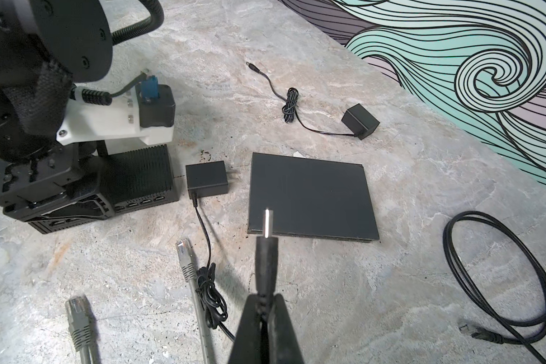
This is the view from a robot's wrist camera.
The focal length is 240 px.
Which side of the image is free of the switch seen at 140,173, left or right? right
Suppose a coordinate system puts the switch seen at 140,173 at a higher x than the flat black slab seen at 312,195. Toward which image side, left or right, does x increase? left
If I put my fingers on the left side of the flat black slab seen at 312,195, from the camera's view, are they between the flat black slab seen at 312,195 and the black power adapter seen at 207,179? yes
